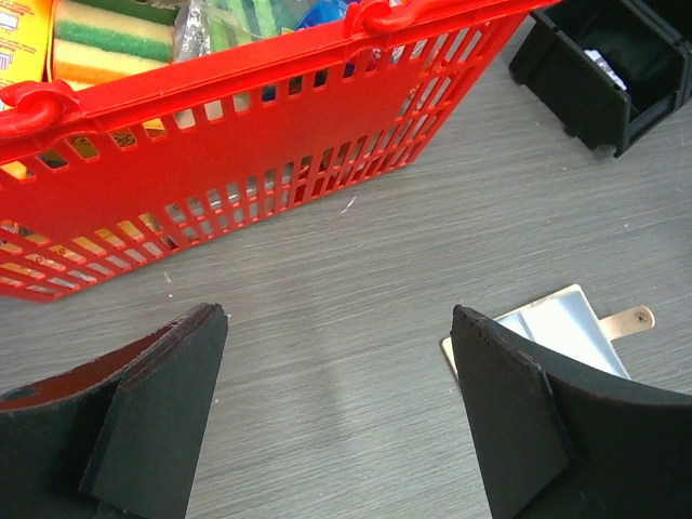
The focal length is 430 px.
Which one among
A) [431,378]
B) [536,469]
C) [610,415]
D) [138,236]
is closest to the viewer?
[610,415]

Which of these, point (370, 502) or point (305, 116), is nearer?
point (305, 116)

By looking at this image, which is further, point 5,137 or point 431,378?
point 431,378

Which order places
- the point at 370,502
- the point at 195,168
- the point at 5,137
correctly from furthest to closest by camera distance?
1. the point at 370,502
2. the point at 195,168
3. the point at 5,137

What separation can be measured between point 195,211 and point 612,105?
426mm

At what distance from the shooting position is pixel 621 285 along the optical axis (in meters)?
0.44

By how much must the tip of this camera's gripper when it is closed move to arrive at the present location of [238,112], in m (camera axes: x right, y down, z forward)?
(-0.055, -0.098, 0.079)

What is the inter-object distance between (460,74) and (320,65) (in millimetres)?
139

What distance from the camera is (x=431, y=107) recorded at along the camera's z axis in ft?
1.11

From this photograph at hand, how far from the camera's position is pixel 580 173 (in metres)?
0.48

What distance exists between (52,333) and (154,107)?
0.882 feet

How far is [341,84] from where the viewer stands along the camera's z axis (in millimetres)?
248

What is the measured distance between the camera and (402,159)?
0.41 meters

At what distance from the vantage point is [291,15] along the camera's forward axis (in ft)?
0.77

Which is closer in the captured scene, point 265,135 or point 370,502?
point 265,135

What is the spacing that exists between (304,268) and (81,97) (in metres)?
0.25

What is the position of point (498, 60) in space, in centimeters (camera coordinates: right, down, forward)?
(18.9, -25.2, 52.5)

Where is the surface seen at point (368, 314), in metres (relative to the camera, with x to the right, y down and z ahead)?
(0.019, 0.048, 0.393)

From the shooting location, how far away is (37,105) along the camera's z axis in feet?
0.51

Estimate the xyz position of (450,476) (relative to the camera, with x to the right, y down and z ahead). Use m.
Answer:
(0.087, 0.180, 0.354)

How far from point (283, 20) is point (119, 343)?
0.936 feet

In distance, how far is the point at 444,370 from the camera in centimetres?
38.4

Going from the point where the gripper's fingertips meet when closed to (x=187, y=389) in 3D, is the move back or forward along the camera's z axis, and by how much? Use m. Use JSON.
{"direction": "back", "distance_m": 0.038}

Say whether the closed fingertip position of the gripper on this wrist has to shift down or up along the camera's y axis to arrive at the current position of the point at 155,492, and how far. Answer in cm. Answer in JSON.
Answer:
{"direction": "down", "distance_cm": 3.3}

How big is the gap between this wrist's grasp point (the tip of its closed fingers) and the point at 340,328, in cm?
24.0

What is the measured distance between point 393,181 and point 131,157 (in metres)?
0.28

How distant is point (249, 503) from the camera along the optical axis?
0.33 m
